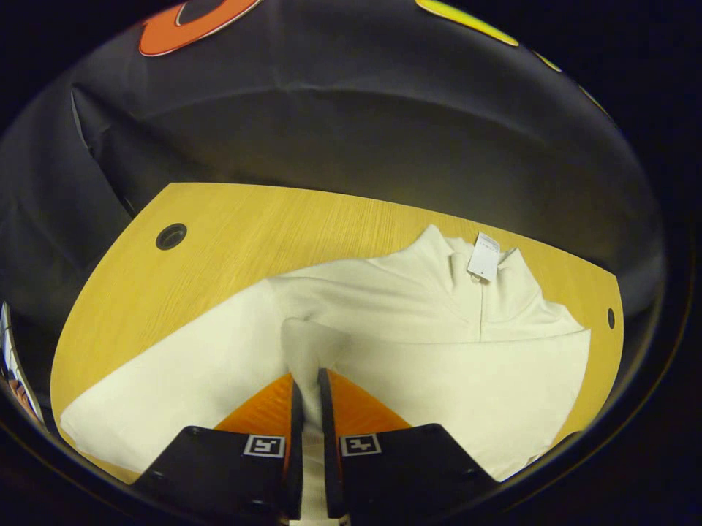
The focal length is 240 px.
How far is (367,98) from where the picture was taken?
0.671ft

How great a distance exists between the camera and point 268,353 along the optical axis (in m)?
0.169

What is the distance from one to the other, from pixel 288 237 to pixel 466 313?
215 millimetres

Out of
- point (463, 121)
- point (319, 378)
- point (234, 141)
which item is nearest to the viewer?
point (319, 378)

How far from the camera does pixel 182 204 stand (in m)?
0.283

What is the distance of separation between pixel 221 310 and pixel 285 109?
27.8cm

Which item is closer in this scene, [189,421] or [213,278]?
[189,421]

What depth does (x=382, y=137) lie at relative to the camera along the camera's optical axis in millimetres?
250

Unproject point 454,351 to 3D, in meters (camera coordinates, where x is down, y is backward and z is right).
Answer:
(0.091, -0.190, 0.100)

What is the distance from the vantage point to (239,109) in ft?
0.737

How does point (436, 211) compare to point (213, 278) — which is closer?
point (213, 278)

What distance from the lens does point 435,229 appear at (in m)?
0.272

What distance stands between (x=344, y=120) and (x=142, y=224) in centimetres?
34.5

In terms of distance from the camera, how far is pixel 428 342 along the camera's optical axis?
0.636 feet

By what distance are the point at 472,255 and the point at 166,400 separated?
36.5cm

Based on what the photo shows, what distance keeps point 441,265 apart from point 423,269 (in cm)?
2.8

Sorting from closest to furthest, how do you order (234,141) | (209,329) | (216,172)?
1. (209,329)
2. (234,141)
3. (216,172)

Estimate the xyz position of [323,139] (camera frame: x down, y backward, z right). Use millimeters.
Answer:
(-182, -265, -29)

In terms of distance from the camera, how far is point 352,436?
0.066m

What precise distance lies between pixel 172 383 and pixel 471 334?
290mm

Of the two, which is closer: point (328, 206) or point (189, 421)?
point (189, 421)

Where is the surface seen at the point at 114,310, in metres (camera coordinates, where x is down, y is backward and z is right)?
(0.066, -0.168, -0.283)

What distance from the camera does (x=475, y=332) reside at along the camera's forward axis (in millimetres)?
205
